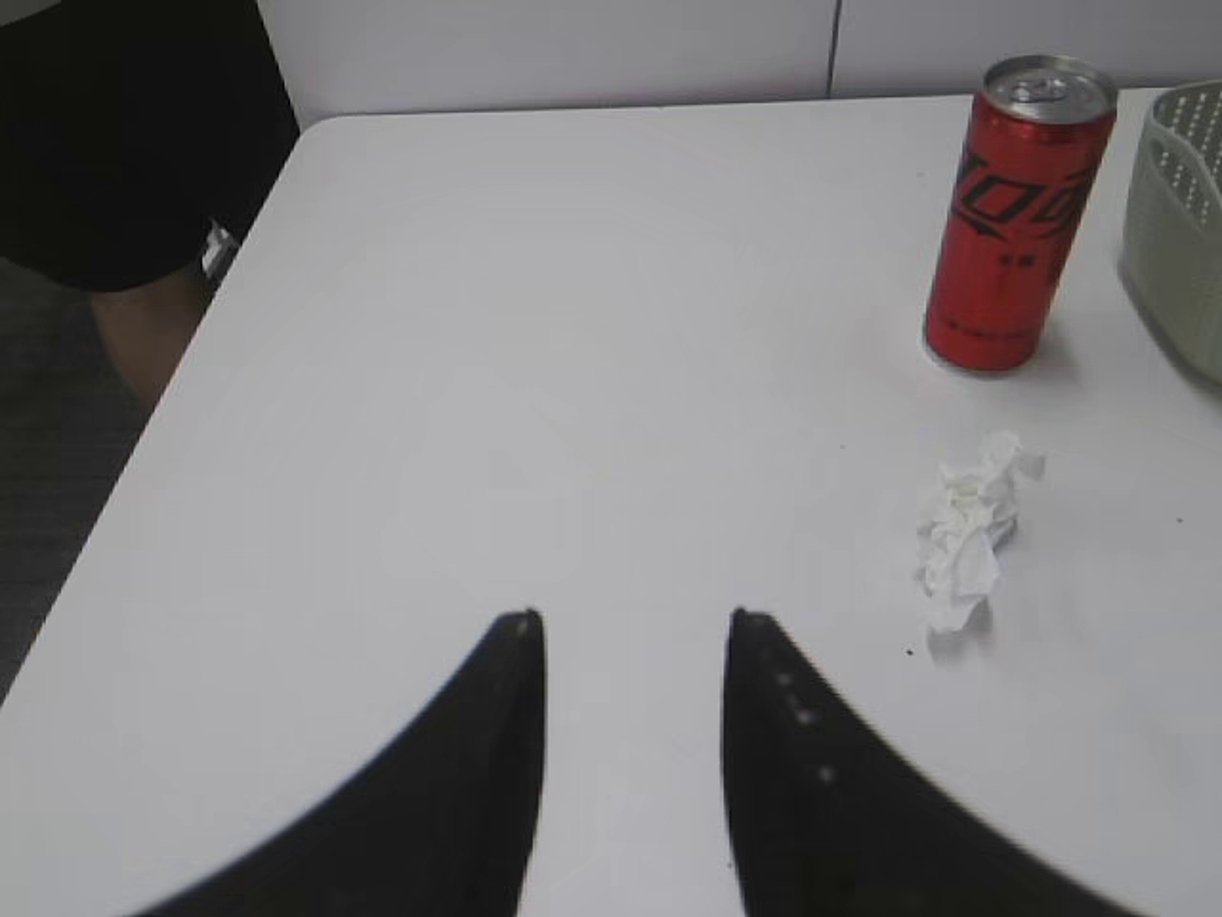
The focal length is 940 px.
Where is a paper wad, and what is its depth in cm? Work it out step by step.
Location: (972, 530)
Edge pixels: (928, 623), (1005, 434)
Apparent span = √((1005 − 928)² + (623 − 434)²) = 204 px
True span ≈ 8.5 cm
Distance = focal length × true span / apparent span = 940 × 8.5 / 204 = 39.2 cm
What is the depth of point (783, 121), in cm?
64.1
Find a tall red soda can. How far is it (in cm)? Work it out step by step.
Location: (1012, 213)
Edge pixels: (955, 367), (1063, 55)
Apparent span = √((1063 − 955)² + (367 − 55)²) = 330 px
True span ≈ 14.4 cm
Distance = focal length × true span / apparent span = 940 × 14.4 / 330 = 41.0 cm
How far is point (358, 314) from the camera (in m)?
0.539
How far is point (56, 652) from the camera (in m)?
0.403
